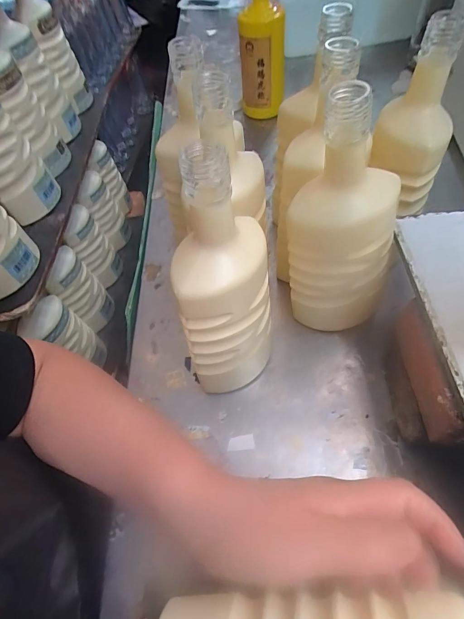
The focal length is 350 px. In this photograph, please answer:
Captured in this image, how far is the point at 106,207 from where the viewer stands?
0.761m

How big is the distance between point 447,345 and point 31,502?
0.315 m

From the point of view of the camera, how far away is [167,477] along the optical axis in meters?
0.225

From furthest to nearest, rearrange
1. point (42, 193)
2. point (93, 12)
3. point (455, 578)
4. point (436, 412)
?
point (93, 12), point (42, 193), point (436, 412), point (455, 578)

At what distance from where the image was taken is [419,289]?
30.5cm

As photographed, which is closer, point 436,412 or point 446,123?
point 436,412

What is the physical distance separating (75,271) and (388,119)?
536mm

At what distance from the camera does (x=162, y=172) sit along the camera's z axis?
383 mm

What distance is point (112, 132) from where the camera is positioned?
3.130ft

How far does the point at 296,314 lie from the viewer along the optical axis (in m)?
0.416

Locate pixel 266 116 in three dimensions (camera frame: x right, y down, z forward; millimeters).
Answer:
(63, -354, 648)

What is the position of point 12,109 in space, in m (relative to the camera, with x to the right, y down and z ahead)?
(-0.306, -0.278, 0.494)

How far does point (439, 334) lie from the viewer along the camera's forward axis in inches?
10.96

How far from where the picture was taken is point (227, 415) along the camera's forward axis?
14.77 inches

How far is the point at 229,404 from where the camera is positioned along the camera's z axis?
15.00 inches

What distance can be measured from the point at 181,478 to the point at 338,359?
24.5 centimetres

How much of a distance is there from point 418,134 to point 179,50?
0.232 meters

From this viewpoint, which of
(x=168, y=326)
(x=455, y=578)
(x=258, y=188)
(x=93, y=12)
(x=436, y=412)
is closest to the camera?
(x=455, y=578)

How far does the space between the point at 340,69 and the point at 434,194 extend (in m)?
0.363

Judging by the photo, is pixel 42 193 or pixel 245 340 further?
pixel 42 193

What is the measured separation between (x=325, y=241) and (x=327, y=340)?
154 millimetres

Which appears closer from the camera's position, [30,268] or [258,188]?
[258,188]

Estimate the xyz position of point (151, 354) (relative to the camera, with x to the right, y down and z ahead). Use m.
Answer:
(-0.096, 0.054, 0.422)
